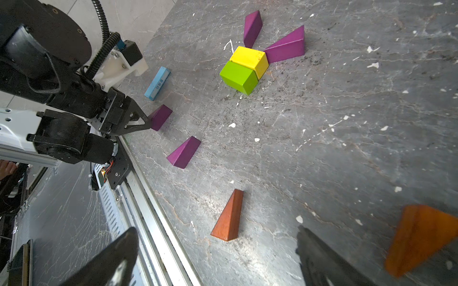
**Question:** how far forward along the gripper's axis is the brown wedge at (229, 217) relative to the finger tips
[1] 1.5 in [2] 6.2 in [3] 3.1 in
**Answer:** [3] 3.1 in

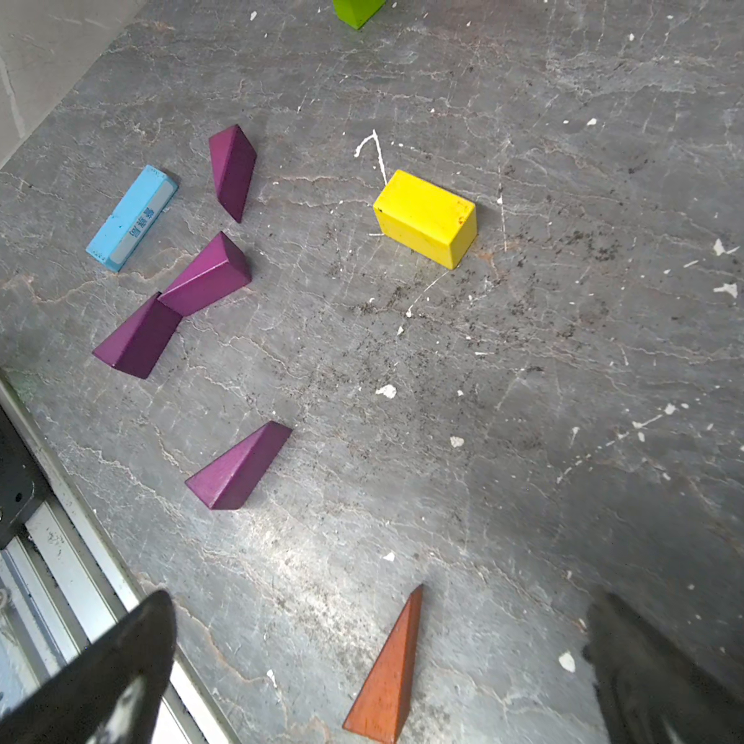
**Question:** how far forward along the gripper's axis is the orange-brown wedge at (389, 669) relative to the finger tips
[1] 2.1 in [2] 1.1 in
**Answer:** [1] 2.1 in

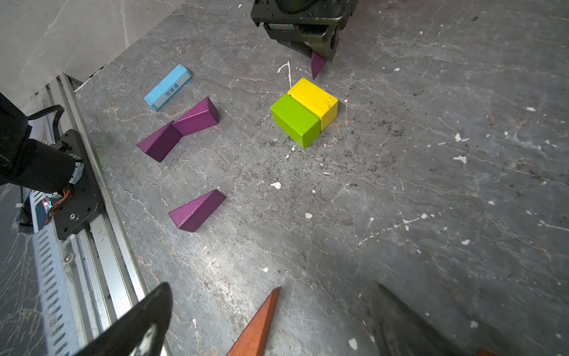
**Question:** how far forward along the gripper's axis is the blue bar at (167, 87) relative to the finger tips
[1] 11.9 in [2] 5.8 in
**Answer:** [1] 11.9 in

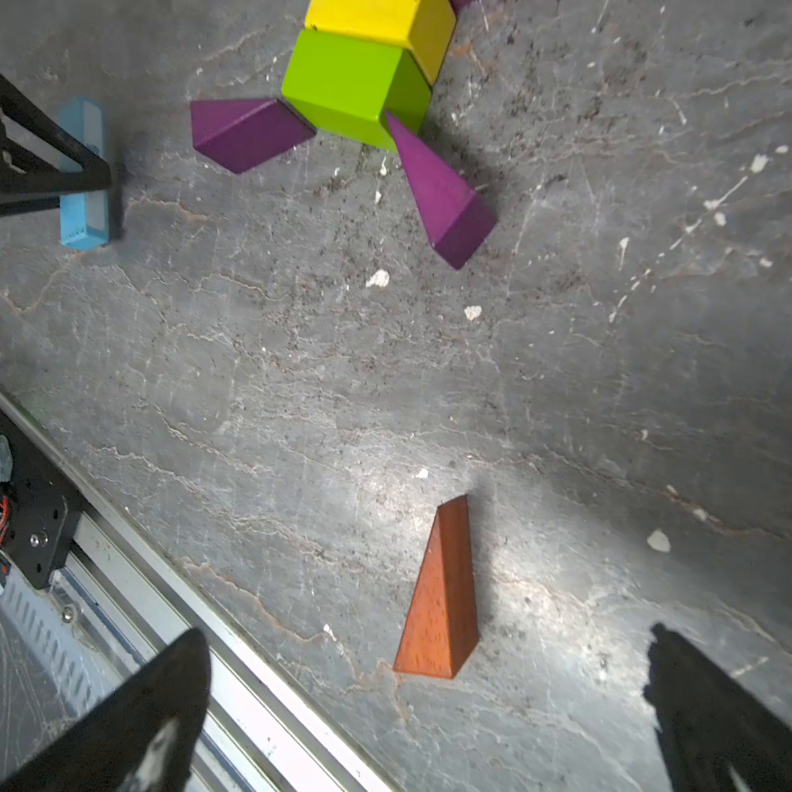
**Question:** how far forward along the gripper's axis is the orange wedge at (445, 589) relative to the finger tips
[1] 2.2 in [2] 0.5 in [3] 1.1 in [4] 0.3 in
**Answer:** [1] 2.2 in

